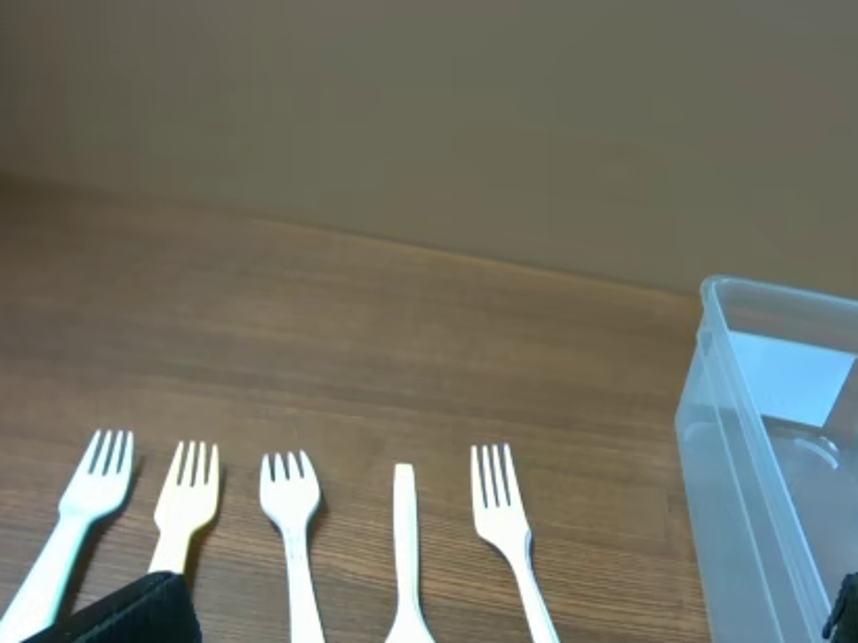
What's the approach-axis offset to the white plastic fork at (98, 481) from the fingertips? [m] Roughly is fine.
0.19 m.
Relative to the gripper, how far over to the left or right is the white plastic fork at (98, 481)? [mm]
Left by 200 mm.
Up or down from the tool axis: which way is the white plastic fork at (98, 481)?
Down.
